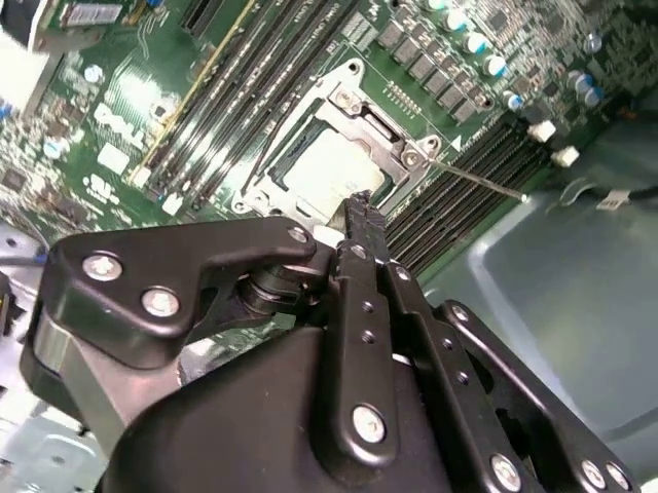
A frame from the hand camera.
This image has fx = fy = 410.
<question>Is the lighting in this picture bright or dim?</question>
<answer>Bright, with some glare</answer>
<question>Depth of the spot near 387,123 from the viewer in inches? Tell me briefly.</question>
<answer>The spot near 387,123 sits 7.8 inches from the camera.</answer>
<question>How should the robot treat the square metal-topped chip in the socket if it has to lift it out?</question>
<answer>Release the socket's latch first, then lift the chip straight up by its edges without touching the contacts underneath.</answer>
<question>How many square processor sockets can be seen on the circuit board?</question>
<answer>There is one processor socket in view.</answer>
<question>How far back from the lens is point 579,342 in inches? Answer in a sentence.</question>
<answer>From the look of it, point 579,342 is 6.4 inches from the camera.</answer>
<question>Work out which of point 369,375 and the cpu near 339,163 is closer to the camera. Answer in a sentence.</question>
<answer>Of the cpu near 339,163 and point 369,375, the one nearer the lens is point 369,375.</answer>
